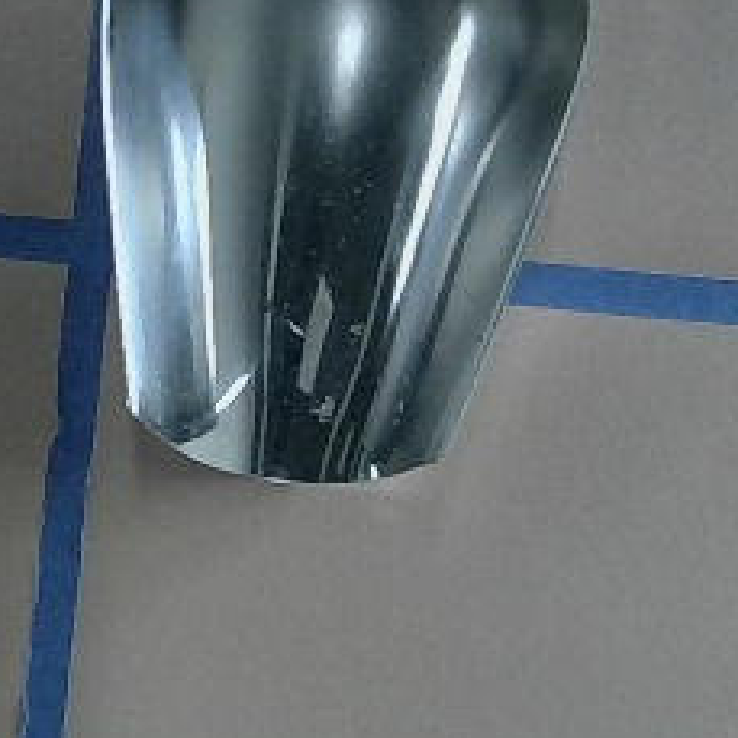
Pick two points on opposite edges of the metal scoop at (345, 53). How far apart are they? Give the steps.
Actual size ≈ 9.5 cm
Opposite edges: (104, 53), (581, 53)
Apparent size = 581 - 104 = 477 px
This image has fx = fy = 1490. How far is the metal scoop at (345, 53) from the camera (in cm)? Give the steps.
Depth = focal length · actual size / apparent size = 1490 · 9.5 / 477 = 29.7 cm
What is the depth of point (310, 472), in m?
0.323
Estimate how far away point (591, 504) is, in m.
0.336
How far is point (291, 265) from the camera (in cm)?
31.3
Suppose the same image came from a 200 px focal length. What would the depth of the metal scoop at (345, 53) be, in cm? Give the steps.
Depth = focal length · actual size / apparent size = 200 · 9.5 / 477 = 4.0 cm
